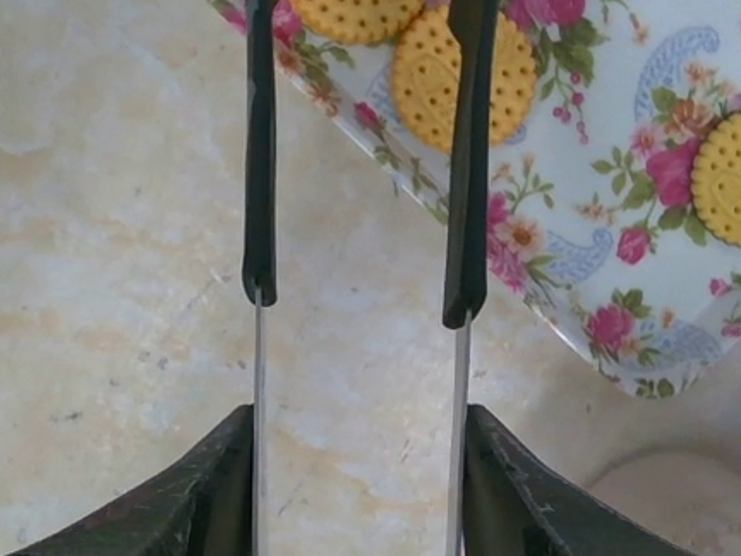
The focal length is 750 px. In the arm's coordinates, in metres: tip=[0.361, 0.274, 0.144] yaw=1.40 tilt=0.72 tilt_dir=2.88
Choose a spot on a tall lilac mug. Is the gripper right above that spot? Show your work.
Tall lilac mug: at (673, 489)
Where the gripper would land: (341, 317)
Offset right in the image ~ 0.113 m
Offset up in the image ~ -0.056 m
Image right, in the arm's axes = (cos(yaw), sin(yaw)) = (cos(1.40), sin(1.40)) = (0.170, 0.985)
Image up, in the arm's axes = (-sin(yaw), cos(yaw)) = (-0.985, 0.170)
Move = offset right * image right + offset up * image up = 0.113 * (0.170, 0.985) + (-0.056) * (-0.985, 0.170) = (0.074, 0.102) m
Target = tip + move = (0.361, 0.274) + (0.074, 0.102) = (0.435, 0.376) m
Length of the move = sqrt(0.074**2 + 0.102**2) = 0.126 m
Lined up (within 0.02 m)? 0.126 >= 0.02, so no
